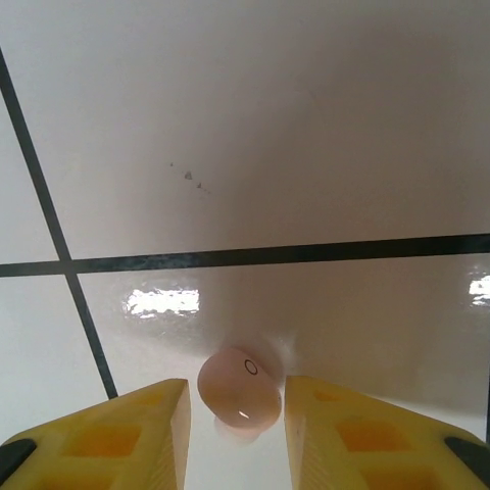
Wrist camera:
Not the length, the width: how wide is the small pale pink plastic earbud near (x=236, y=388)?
1.6 cm
